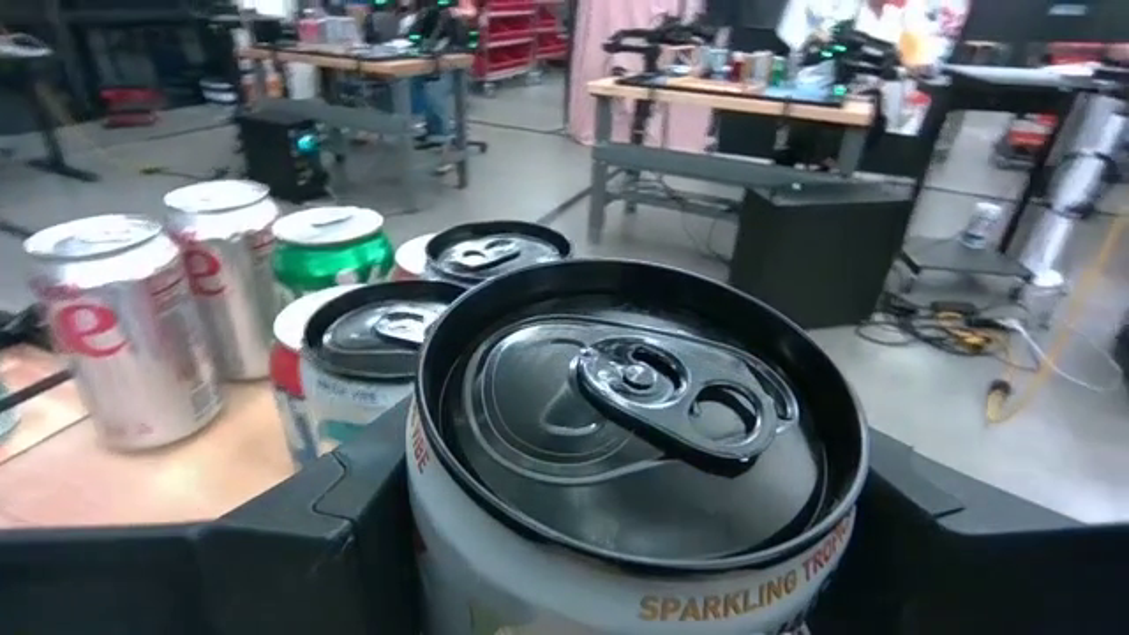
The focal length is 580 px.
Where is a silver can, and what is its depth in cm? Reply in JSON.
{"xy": [108, 279], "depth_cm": 27.1}
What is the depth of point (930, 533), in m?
0.06
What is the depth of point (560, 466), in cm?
6.8
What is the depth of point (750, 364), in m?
0.09
